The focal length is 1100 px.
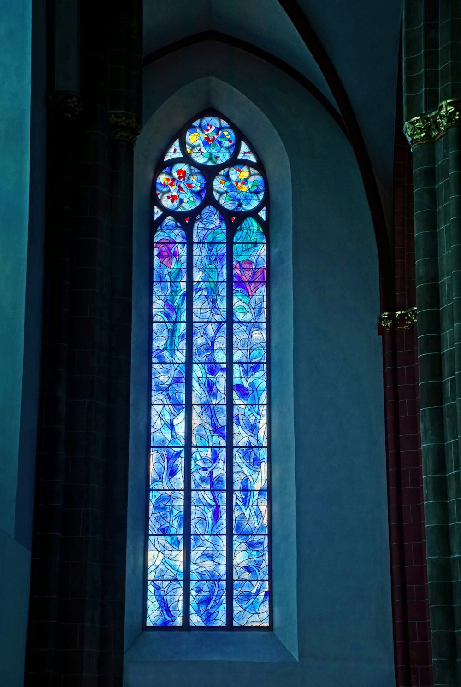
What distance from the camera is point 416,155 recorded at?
11062mm

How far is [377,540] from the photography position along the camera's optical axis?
15.0 metres

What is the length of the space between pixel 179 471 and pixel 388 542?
3128mm

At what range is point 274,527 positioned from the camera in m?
15.5

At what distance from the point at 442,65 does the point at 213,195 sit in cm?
645

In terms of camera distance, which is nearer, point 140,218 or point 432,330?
point 432,330

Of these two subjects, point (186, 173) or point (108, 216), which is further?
point (186, 173)

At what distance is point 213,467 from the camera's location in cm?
1578

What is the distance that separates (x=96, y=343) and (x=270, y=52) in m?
7.93

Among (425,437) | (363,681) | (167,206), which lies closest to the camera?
(425,437)

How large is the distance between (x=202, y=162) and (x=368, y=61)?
3.21m

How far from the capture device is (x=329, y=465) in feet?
50.3

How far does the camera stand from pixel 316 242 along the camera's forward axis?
16250 millimetres

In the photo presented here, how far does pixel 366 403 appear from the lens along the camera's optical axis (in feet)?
51.1

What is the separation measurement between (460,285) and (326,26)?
6.37 m

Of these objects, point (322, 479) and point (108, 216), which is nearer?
point (108, 216)

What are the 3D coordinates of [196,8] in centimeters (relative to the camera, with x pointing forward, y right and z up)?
(1644, -52, 503)

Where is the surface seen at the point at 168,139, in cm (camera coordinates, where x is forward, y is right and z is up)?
(1727, -97, 322)

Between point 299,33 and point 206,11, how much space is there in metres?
1.84

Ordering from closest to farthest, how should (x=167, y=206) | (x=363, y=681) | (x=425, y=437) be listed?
(x=425, y=437), (x=363, y=681), (x=167, y=206)

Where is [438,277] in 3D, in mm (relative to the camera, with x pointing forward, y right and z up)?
(10633, 2015, 640)

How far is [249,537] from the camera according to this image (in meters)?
15.5

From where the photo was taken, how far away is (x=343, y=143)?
16.7 metres
